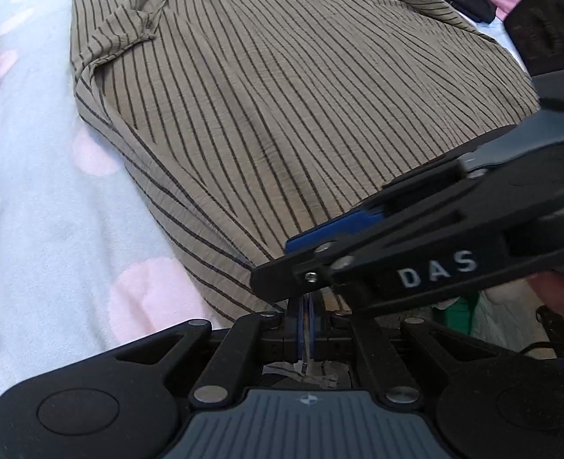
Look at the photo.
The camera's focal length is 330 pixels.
1. depth check: the point at (492, 15) vs the point at (223, 176), which is farther
the point at (492, 15)
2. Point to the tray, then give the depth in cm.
The camera can't see the tray from here.
3. Estimate depth: the point at (484, 323). Answer in cm.
73.3 cm
4. Point to a brown striped shirt.
(262, 103)
